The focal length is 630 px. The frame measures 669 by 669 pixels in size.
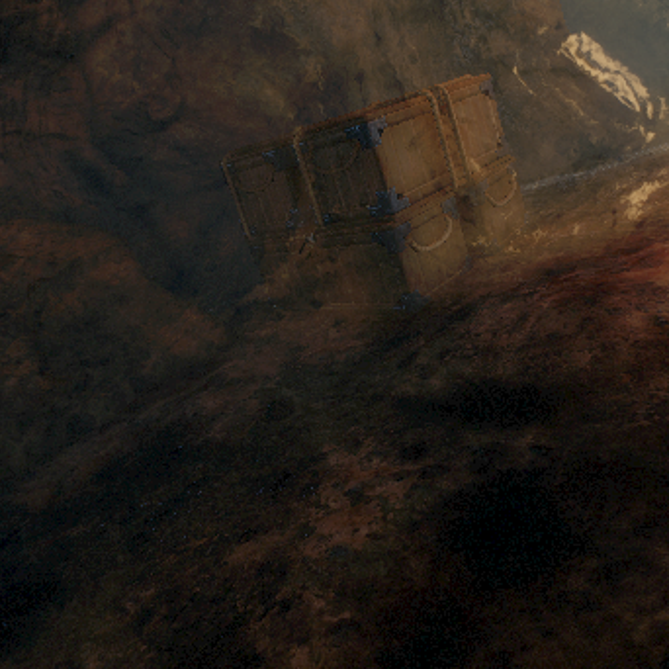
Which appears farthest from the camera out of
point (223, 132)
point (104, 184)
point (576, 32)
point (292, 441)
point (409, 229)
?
point (576, 32)

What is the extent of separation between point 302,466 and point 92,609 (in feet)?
4.00

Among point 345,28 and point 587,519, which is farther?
point 345,28

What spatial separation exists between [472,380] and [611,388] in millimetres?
803

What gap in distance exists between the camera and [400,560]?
8.49 ft

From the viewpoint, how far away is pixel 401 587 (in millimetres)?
2487

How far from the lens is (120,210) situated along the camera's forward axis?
7886 millimetres

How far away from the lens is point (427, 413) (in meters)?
3.78

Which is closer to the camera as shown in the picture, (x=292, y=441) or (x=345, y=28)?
(x=292, y=441)

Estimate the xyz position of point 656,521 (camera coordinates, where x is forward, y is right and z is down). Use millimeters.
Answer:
(2399, 1186, 674)

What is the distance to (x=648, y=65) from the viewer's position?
17250 mm

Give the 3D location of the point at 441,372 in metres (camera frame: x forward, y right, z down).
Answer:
(4.08, 0.69, 0.22)

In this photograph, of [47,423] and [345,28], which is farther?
[345,28]

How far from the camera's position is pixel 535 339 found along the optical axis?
399cm

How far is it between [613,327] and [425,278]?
1.98 metres

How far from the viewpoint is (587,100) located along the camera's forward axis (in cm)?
917

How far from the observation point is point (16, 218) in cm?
616

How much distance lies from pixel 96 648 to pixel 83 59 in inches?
266

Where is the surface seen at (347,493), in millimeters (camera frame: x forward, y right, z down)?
(3104, 60, 747)

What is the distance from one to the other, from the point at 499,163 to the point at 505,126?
3.86m

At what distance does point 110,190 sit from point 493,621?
7190mm

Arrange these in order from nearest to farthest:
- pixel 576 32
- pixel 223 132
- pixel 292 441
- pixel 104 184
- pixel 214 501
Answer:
pixel 214 501, pixel 292 441, pixel 104 184, pixel 223 132, pixel 576 32

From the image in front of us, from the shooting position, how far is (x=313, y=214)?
228 inches
